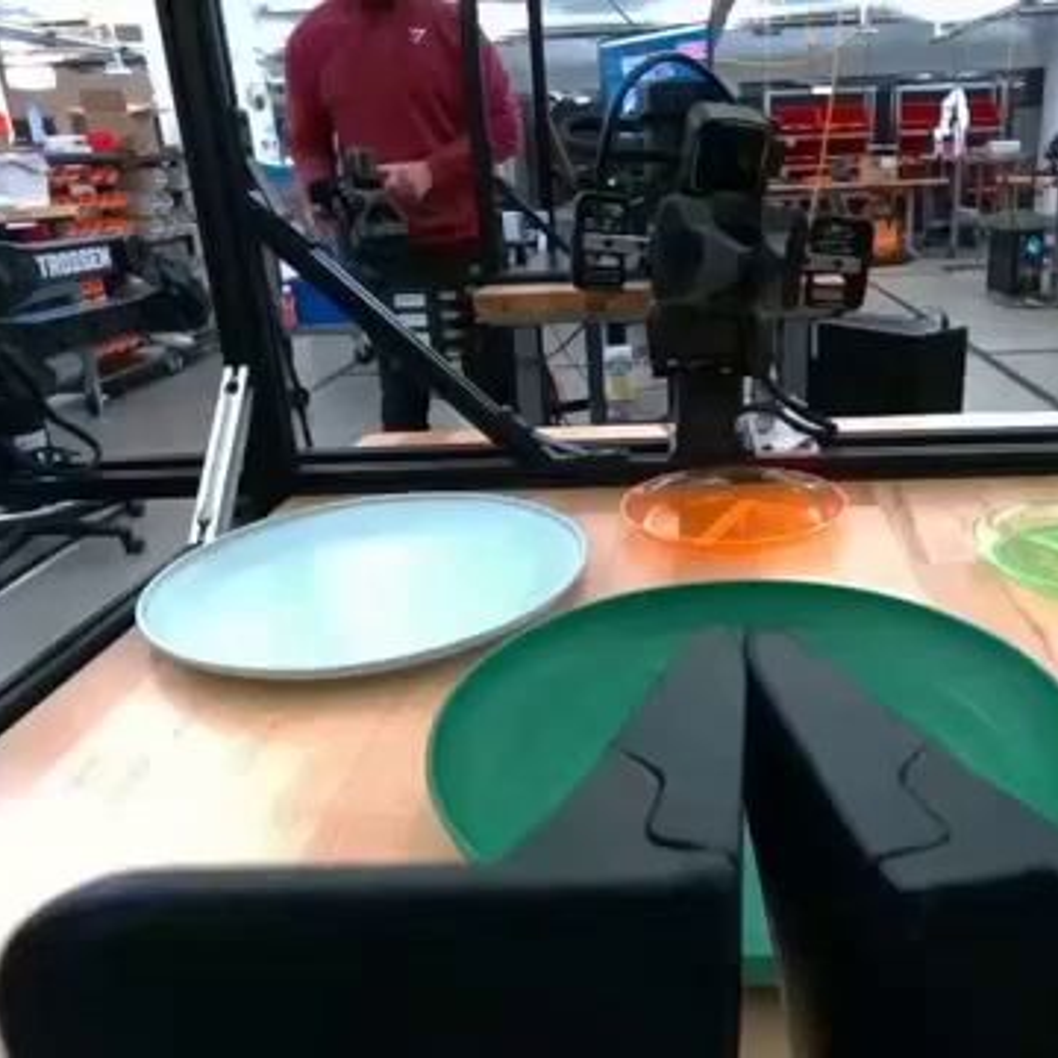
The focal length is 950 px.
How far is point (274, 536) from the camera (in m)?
0.66
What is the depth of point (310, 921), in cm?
3.4
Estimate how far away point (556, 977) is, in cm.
3.5
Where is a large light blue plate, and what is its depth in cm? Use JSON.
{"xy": [365, 586], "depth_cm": 60.0}
